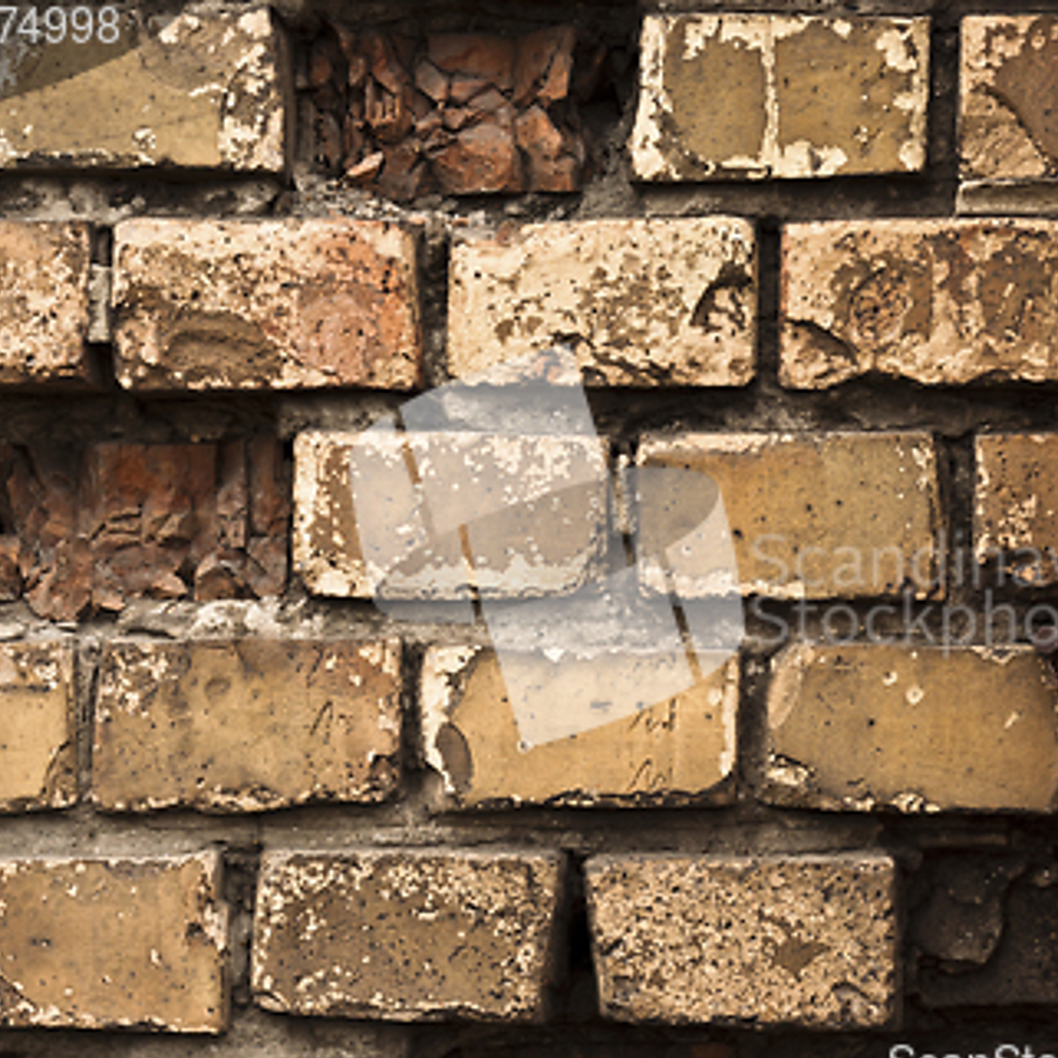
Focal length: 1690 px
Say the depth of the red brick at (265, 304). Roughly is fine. ~26 in
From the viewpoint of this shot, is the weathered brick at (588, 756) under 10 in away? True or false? false
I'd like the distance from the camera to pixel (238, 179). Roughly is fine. ~27 in
